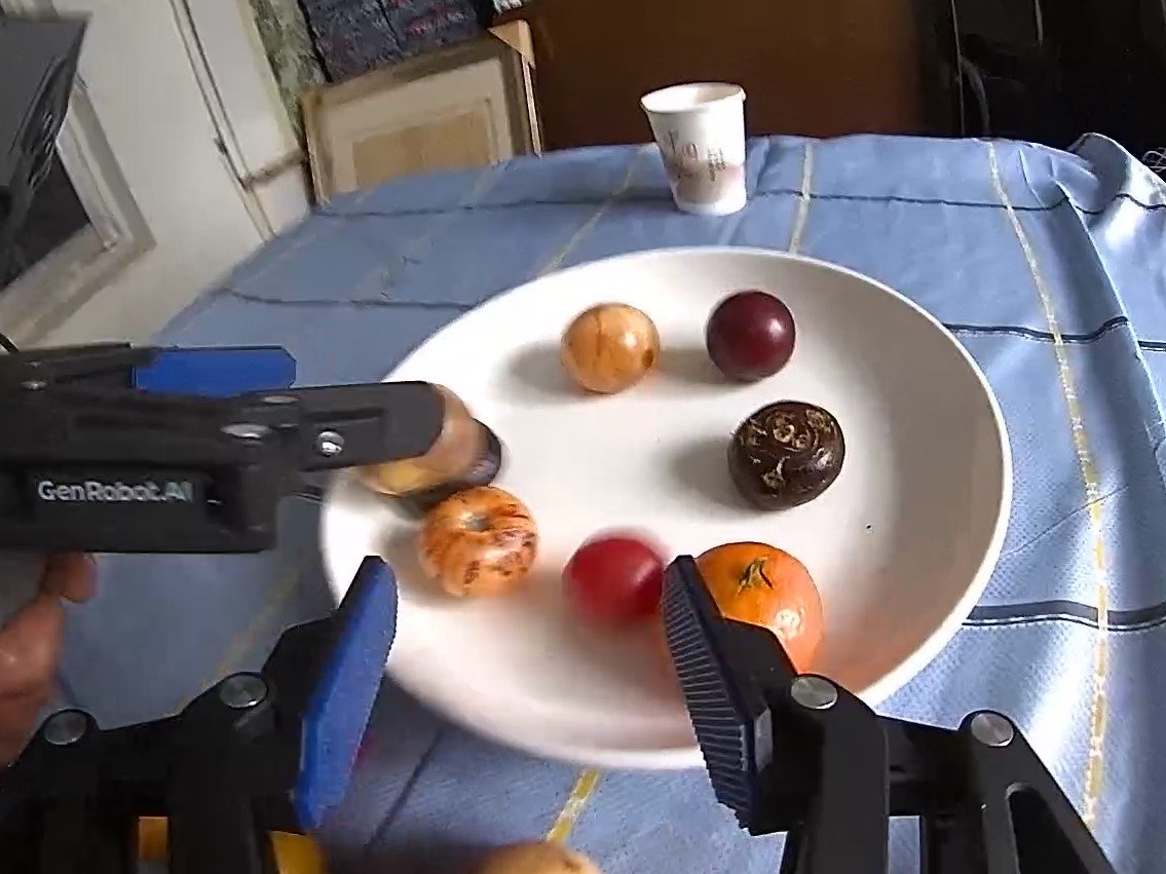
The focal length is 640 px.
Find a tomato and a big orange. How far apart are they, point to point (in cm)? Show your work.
Tomato: pixel (616, 574), depth ≈ 17.9 cm
Big orange: pixel (759, 583), depth ≈ 14.9 cm
Gap across the image ≈ 3.3 cm
Depth gap = 17.9 − 14.9 = 3.0 cm
Total distance = √(gap across the image² + depth gap²) = √(3.3² + 3.0²) = 4.5 cm
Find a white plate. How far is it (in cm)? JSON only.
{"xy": [901, 542], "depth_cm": 18.3}
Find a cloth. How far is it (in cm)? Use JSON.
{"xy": [1061, 292], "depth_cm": 25.8}
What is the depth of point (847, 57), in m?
0.927
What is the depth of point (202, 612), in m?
0.255
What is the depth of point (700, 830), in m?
0.143
